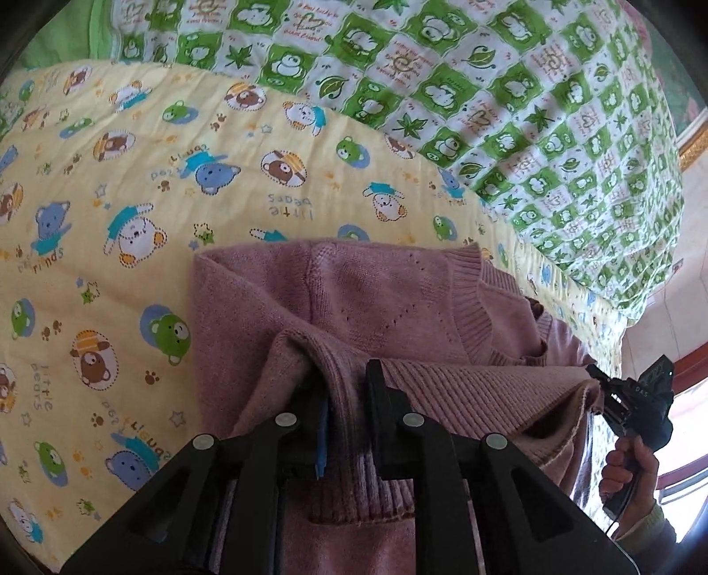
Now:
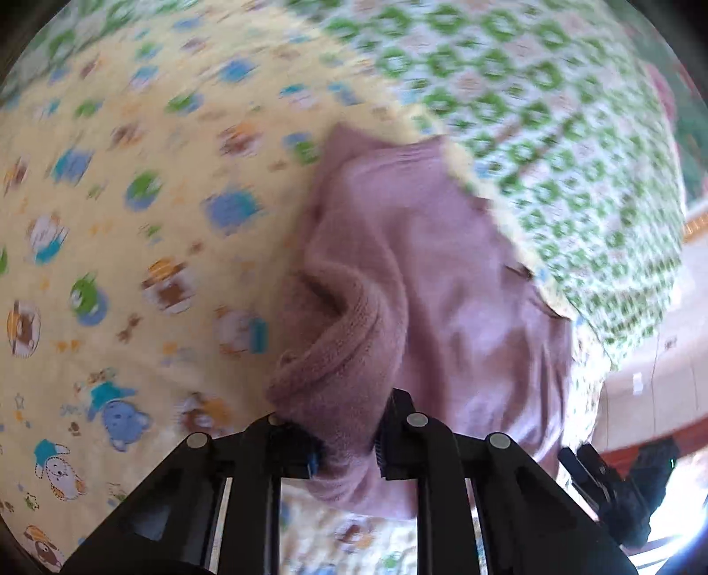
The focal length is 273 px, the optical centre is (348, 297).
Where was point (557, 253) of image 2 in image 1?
[559, 241]
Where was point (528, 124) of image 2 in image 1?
[507, 103]
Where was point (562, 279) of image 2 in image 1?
[567, 265]
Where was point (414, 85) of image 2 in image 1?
[322, 90]
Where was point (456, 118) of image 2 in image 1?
[399, 118]
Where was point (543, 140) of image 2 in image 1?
[531, 120]
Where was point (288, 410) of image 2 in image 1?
on the gripper
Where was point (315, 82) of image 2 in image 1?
[157, 177]
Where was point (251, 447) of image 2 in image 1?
on the gripper
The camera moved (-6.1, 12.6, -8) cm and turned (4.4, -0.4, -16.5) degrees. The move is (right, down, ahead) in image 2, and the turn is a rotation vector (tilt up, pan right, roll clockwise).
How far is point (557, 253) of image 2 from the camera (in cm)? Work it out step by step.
Match in image 1: (559, 241)
Lens distortion: too large to triangulate
Depth by eye: about 41.9 cm
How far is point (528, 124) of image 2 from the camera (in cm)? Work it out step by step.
Match in image 1: (507, 103)
Lens distortion: too large to triangulate
Depth by eye: about 26.5 cm
